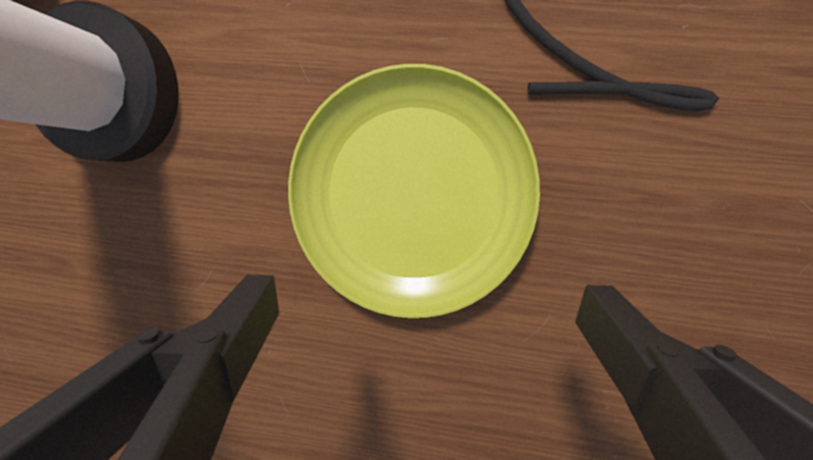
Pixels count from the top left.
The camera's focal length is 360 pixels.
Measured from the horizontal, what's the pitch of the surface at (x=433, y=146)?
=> 0 deg
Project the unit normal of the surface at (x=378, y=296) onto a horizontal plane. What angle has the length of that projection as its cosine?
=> 49 deg
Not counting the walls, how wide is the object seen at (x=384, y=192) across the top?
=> 13.4 centimetres
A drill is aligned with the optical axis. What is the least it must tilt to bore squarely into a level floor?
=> 10 deg
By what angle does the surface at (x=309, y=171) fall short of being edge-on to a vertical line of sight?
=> 53 deg
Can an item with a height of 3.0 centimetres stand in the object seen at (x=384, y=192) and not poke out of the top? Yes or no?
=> no
